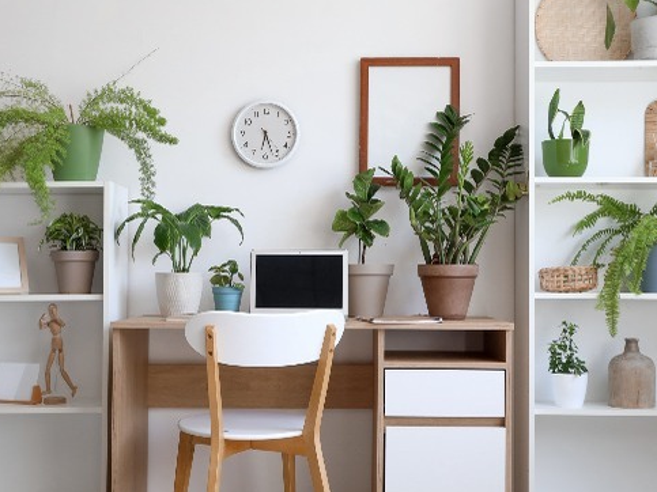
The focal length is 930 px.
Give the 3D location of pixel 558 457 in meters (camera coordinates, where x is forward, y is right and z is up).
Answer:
(3.50, 0.85, -0.79)

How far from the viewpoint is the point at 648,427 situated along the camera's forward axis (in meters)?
3.51

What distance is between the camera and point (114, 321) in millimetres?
3086

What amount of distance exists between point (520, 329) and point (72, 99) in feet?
6.14

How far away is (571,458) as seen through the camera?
3.50 metres

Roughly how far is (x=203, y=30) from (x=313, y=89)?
18.7 inches

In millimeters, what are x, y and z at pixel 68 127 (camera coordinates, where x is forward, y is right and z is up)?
(3186, -894, 410)

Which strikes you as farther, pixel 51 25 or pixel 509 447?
pixel 51 25

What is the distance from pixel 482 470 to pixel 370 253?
92 centimetres

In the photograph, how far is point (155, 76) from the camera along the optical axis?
139 inches

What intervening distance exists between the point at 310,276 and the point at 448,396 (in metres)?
0.65

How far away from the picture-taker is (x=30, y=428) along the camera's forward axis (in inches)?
137

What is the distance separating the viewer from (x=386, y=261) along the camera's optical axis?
11.5 ft

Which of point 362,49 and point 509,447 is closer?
point 509,447

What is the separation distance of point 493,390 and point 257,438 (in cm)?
79

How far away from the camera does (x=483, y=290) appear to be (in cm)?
350

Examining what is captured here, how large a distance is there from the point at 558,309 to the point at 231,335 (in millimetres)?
1428

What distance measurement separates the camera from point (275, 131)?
350 cm

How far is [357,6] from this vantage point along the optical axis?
355cm

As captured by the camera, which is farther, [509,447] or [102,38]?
[102,38]

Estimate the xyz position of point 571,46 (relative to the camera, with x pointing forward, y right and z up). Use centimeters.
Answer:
(348, 89, 73)
